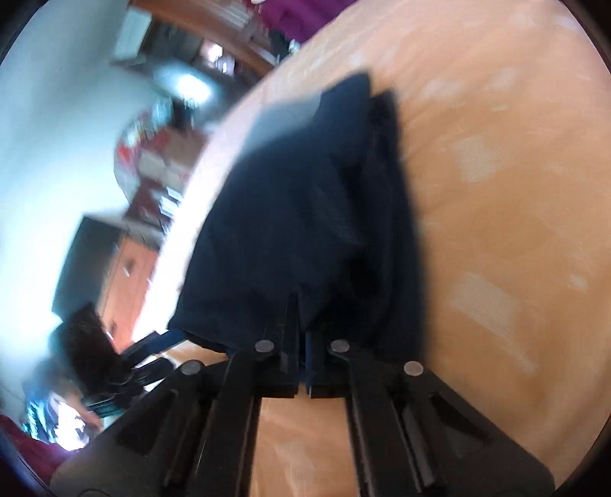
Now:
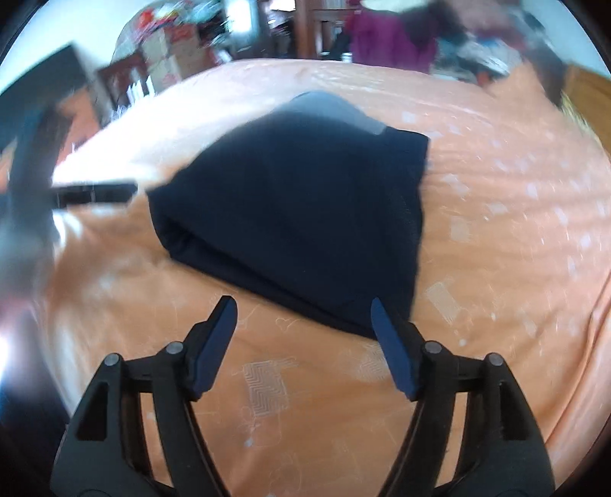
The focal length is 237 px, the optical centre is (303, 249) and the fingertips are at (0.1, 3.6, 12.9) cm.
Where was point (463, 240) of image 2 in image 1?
[484, 171]
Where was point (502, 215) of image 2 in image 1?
[516, 84]
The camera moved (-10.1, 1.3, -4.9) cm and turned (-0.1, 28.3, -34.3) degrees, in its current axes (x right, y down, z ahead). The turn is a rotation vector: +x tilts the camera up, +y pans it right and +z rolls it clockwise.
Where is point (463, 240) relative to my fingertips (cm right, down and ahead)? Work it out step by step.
Same point in image 1: (484, 171)
Lens distortion: significant, but it mostly cancels in the depth
Corrected for the turn = (484, 171) rotated by (0.1, -28.3, 34.3) degrees = (355, 248)
Disparity in x = 355 - 463 = -108 px
Pixels from centre = 355 - 303 = 52 px
Depth = (focal length · move right - pixels from centre · move ahead) / disparity = (237 · (-10.1) - 52 · (-4.9)) / (-108) = (-2393.7 - (-254.8)) / (-108) = -2138.9 / (-108) = 19.8 cm
Right of the camera ≈ 15.9 cm
Down from the camera ≈ -0.9 cm
From the fingertips = (right, down, depth) - fingertips = (15.9, -0.9, 19.8) - (0.1, 3.6, 12.9) = (15.8, -4.5, 6.9) cm
Would closing now pinch that exact spot? no
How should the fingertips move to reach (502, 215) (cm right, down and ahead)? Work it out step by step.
Same point in image 1: (516, 84)
Lens distortion: too large to triangulate
Depth ≈ 21.2 cm
Right of the camera ≈ 24.4 cm
Down from the camera ≈ -4.1 cm
From the fingertips = (right, down, depth) - fingertips = (24.4, -4.1, 21.2) - (0.1, 3.6, 12.9) = (24.3, -7.7, 8.3) cm
Would closing now pinch that exact spot? no
